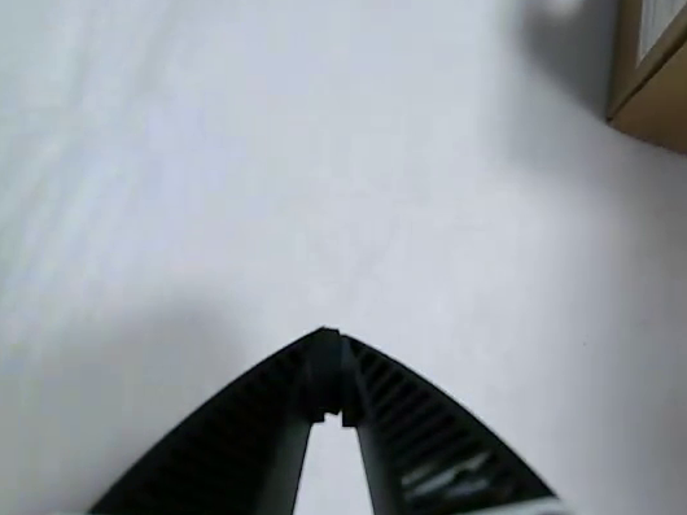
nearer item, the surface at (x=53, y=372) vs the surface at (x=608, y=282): surface at (x=53, y=372)
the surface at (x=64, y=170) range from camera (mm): 177
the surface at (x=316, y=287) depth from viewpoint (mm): 172
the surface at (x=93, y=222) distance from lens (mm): 172
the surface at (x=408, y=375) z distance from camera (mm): 113
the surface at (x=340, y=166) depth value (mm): 191
